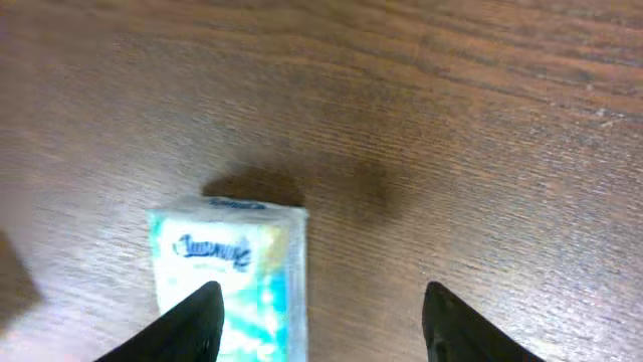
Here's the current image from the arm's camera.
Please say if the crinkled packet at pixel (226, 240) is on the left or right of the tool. The crinkled packet at pixel (226, 240)? left.
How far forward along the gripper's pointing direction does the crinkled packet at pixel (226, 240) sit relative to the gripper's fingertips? The crinkled packet at pixel (226, 240) is 1.7 centimetres ahead.
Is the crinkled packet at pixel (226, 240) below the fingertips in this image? No.
